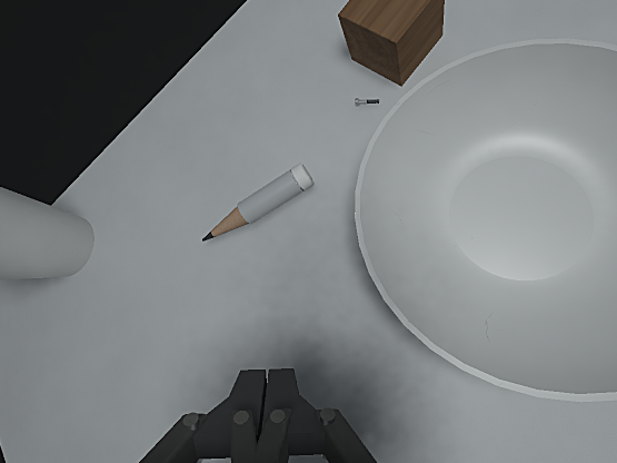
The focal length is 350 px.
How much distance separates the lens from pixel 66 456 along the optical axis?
277mm

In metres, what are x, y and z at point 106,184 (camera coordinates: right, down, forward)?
(-0.183, -0.044, 0.318)

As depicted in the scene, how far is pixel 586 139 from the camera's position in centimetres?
19.5

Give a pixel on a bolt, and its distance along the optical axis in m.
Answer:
(366,101), 0.248 m

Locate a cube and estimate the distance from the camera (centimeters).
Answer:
(394,20), 20.5 centimeters

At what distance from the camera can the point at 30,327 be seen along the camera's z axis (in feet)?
1.027

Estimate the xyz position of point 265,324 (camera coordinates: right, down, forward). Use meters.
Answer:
(-0.030, 0.063, 0.246)

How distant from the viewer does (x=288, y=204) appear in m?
0.257

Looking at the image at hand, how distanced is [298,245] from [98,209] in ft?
0.639

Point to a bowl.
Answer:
(548,218)

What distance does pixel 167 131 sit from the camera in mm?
307

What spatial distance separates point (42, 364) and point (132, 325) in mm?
93

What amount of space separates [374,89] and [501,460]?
0.780ft

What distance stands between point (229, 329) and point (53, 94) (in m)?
1.550

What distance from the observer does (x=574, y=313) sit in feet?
0.601

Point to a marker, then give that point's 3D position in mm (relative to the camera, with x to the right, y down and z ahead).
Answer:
[265, 200], at (-30, -22, 244)

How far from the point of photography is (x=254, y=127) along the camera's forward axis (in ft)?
0.916

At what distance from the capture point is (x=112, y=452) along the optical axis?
265 millimetres
